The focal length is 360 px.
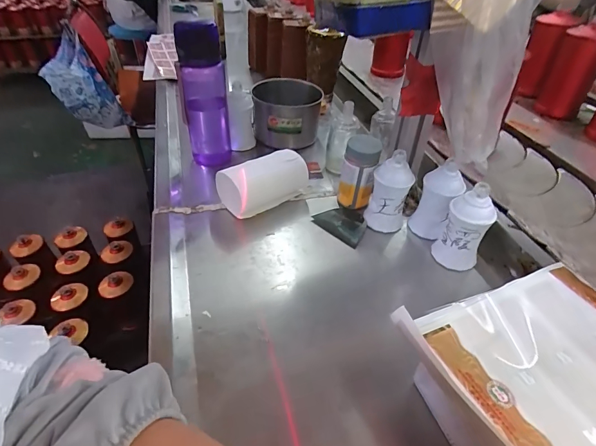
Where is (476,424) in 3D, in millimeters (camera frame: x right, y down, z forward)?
(128, 145, 262)

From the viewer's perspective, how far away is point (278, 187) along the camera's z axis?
0.632m

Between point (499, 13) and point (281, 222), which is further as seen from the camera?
point (281, 222)

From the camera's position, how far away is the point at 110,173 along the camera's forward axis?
1.483 metres

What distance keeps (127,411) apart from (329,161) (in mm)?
524

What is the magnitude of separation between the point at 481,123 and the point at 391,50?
0.654 meters

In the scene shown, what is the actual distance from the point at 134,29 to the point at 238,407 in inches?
95.88

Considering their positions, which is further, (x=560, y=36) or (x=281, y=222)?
(x=560, y=36)

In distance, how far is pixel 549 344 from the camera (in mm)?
353

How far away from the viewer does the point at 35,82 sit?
7.288 ft

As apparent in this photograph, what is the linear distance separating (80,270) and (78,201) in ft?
2.117

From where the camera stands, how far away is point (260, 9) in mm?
969

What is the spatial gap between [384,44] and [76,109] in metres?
0.970

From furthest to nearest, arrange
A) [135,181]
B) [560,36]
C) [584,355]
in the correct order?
1. [135,181]
2. [560,36]
3. [584,355]

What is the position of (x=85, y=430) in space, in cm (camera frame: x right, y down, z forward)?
(-13.0, 12.8, 22.3)

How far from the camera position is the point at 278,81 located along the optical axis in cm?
75.2

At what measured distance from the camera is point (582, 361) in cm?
34.3

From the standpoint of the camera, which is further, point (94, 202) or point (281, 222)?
point (94, 202)

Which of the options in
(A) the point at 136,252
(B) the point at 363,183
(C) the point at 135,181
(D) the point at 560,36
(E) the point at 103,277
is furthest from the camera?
(C) the point at 135,181

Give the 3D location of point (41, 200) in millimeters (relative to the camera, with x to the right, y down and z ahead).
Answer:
(-1099, -95, 1562)

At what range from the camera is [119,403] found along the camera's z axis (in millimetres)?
241

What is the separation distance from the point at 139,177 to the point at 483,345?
138.6cm

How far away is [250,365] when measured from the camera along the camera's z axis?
1.242ft
